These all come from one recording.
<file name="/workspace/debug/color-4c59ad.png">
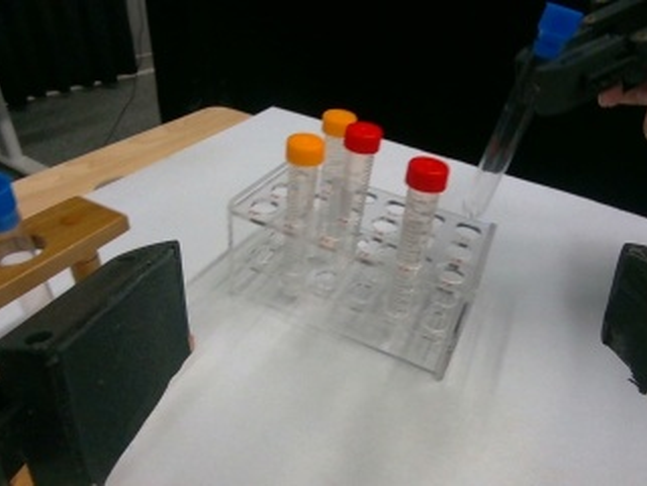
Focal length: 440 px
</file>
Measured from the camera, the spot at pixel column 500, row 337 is 0.298 m away.
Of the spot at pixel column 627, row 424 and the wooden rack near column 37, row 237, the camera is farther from the spot at pixel column 627, row 424.
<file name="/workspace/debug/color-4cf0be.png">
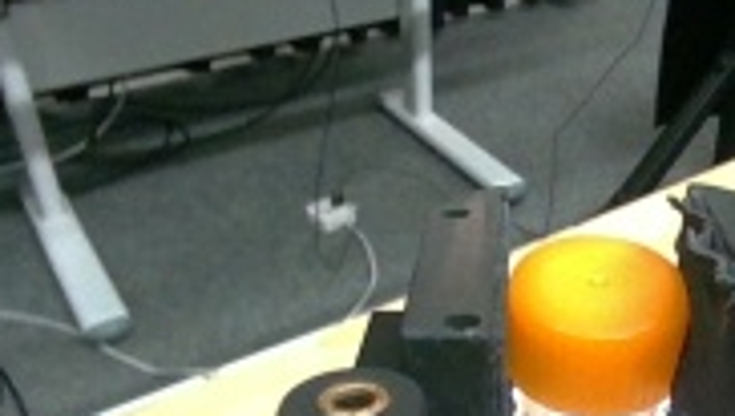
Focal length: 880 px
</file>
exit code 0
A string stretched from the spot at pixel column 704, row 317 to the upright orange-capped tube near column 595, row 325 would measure 0.011 m.
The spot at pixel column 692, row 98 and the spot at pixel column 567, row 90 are 0.564 m apart.
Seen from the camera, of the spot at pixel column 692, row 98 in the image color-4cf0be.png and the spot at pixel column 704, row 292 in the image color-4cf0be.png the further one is the spot at pixel column 692, row 98 in the image color-4cf0be.png.
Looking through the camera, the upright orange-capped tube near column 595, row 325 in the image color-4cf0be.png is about 0.087 m away.
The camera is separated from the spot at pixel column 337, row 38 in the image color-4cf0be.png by 2.283 m.
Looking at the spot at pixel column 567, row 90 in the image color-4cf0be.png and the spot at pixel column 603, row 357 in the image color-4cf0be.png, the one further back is the spot at pixel column 567, row 90 in the image color-4cf0be.png.
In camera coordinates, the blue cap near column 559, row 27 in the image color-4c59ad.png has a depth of 0.181 m.
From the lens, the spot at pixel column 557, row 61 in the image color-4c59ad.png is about 0.191 m away.
